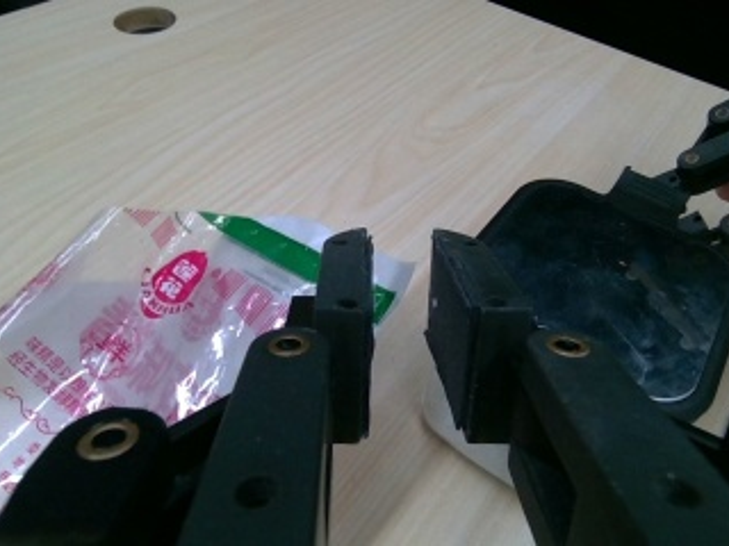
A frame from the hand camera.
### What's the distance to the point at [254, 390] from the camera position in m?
0.064 metres

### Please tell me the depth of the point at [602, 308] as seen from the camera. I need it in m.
0.145 metres

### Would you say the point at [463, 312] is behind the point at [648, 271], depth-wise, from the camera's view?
no

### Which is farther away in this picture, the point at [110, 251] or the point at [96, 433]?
the point at [110, 251]

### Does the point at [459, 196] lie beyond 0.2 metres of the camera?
yes

